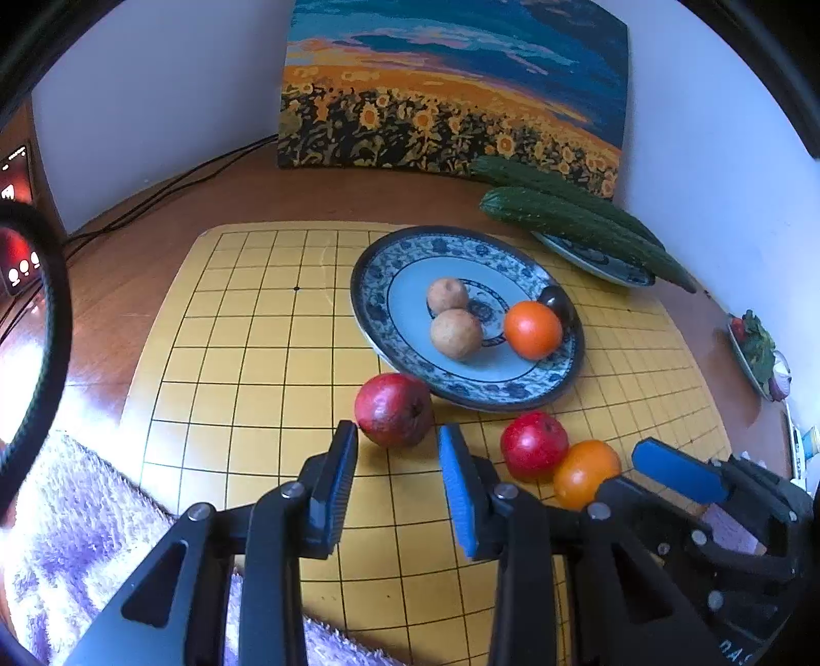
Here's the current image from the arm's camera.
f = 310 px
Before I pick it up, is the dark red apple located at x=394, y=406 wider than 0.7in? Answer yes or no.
yes
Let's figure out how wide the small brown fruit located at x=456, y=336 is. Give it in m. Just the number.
0.026
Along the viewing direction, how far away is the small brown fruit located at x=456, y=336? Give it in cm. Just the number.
14.7
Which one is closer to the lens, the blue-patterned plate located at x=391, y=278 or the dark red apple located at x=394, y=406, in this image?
dark red apple
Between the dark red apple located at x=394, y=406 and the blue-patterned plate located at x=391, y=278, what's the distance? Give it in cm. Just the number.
10.1
